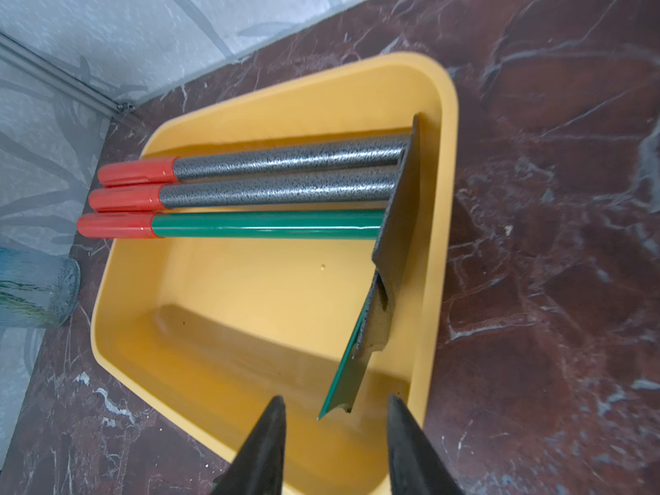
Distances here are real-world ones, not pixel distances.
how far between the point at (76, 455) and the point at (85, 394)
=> 7.3 cm.
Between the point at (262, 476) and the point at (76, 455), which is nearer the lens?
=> The point at (262, 476).
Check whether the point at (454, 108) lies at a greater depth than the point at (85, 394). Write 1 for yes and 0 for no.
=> 0
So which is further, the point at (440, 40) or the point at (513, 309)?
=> The point at (440, 40).
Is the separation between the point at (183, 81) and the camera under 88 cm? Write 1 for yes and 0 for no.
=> 1
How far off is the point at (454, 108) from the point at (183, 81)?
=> 51.2 cm.
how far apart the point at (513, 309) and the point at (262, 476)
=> 17.1 cm.
